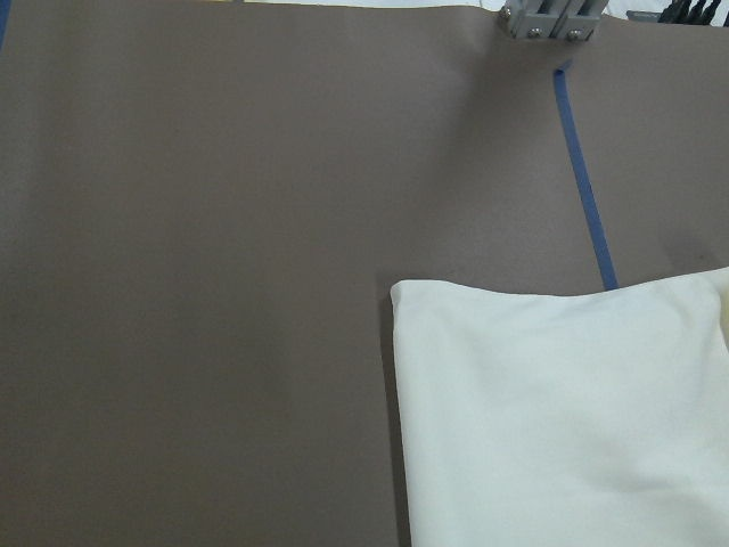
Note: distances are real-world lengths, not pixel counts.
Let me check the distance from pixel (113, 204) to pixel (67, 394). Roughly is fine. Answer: It's about 11 cm.
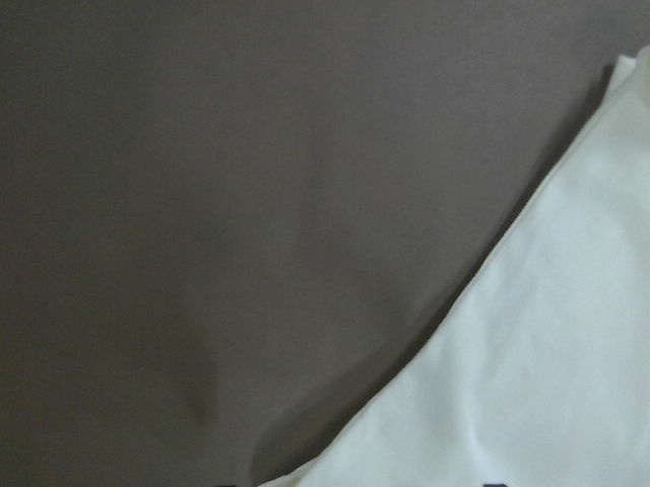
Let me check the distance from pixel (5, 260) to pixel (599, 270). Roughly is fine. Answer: It's about 23 cm.
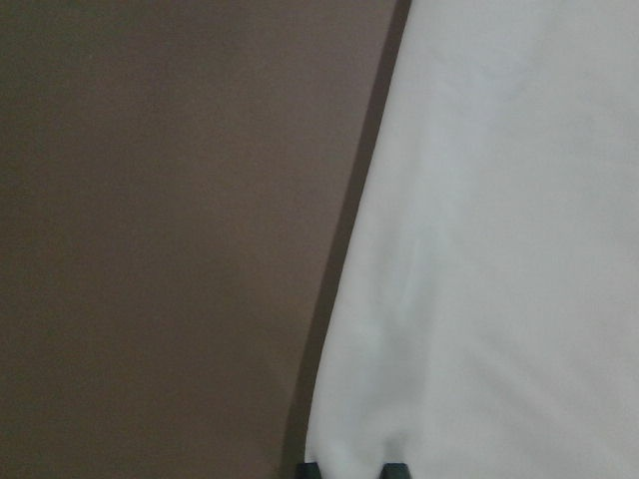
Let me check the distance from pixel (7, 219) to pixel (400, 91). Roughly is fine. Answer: It's about 15 cm.
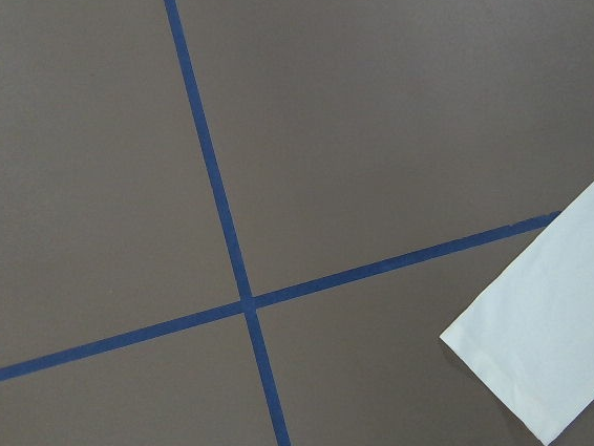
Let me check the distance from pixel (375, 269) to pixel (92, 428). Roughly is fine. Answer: It's about 26 cm.
